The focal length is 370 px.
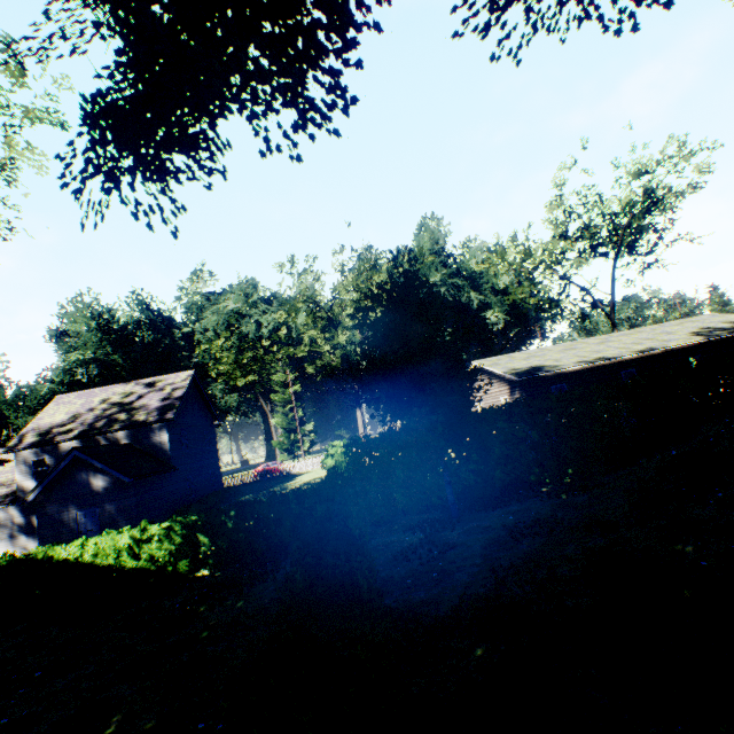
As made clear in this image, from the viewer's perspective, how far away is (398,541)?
1093cm

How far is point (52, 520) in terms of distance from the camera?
803 inches

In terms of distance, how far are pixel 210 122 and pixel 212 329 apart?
6474cm

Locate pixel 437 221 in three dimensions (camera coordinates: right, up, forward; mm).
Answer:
(12564, 25844, 65375)

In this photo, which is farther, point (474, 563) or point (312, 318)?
point (312, 318)

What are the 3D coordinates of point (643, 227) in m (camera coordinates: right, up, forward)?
(29.08, 14.63, 38.53)

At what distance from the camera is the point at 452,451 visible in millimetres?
13547

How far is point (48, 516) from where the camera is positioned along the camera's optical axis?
20.4 metres

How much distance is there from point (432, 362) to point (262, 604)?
7785 millimetres

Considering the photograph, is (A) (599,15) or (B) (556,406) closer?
(A) (599,15)

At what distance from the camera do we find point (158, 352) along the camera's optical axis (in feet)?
217

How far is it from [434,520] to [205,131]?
47.7 feet

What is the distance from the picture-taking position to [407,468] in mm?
13344

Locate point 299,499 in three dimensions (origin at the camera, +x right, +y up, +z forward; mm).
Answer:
(-2294, -4529, 12547)

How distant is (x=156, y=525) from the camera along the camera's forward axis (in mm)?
12133

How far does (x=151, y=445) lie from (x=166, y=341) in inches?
1775

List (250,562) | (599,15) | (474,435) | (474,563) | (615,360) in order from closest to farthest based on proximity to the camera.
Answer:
(474,563) < (599,15) < (250,562) < (474,435) < (615,360)

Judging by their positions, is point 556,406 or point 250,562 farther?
point 556,406

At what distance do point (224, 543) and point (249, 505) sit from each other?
4.49 feet

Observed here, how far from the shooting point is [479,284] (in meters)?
71.6

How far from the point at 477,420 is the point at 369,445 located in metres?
4.30

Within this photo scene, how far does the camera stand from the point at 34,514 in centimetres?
2489

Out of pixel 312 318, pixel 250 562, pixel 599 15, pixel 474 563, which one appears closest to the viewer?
pixel 474 563
